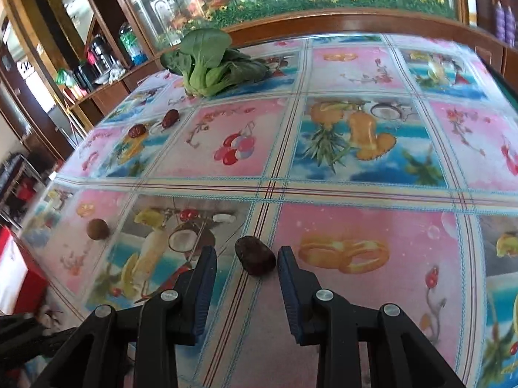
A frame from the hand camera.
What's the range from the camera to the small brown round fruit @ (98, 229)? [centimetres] The small brown round fruit @ (98, 229) lies at roughly 18.1 cm from the camera.
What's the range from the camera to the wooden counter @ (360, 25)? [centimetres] The wooden counter @ (360, 25) lies at roughly 71.7 cm from the camera.
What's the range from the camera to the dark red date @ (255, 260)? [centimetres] The dark red date @ (255, 260) lies at roughly 12.0 cm from the camera.
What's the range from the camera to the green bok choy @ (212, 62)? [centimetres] The green bok choy @ (212, 62) lies at roughly 26.6 cm from the camera.
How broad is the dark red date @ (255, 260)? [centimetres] The true width of the dark red date @ (255, 260) is 1.8 cm.
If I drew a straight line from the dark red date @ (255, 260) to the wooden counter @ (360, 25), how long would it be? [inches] The segment joining the dark red date @ (255, 260) and the wooden counter @ (360, 25) has a length of 43.8 in.
